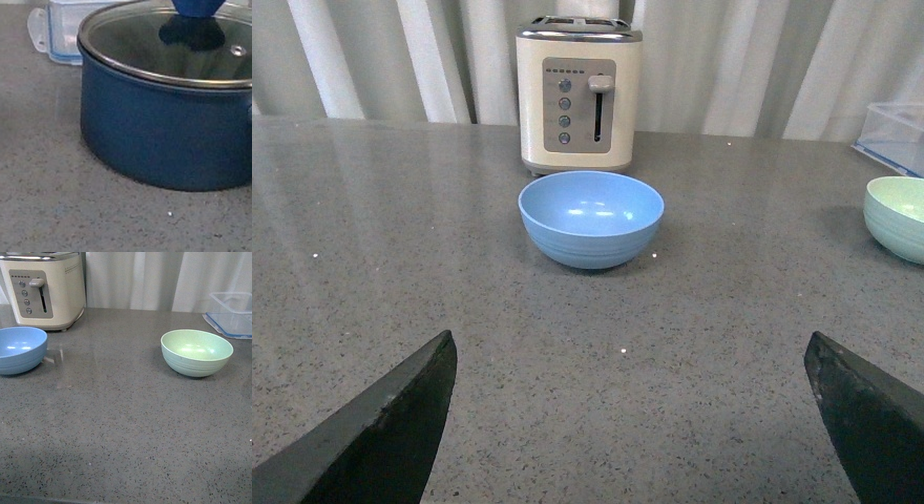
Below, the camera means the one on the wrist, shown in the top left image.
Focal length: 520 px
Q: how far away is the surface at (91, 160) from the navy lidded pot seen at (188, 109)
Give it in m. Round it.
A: Close to 0.10 m.
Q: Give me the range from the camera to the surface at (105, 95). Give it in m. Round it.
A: About 0.36 m from the camera.
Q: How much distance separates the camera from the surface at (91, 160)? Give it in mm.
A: Depth: 400 mm.
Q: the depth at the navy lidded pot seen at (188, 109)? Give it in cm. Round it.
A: It's 34 cm away.
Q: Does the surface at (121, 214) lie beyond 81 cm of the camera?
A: Nope
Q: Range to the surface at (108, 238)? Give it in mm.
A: Close to 325 mm.
